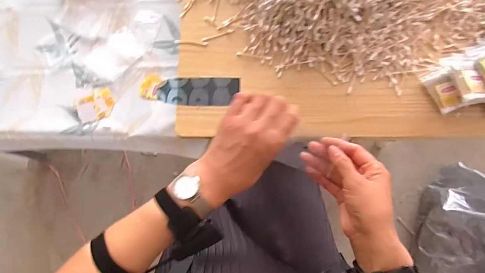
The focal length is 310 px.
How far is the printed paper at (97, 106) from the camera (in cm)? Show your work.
Edge pixels: (77, 115), (114, 98)
True size ≈ 9.7 cm
Size in pixels = √((114 − 77)² + (115 − 98)²) = 41 px
Depth = focal length × true size / size in pixels = 310 × 9.7 / 41 = 73.3 cm
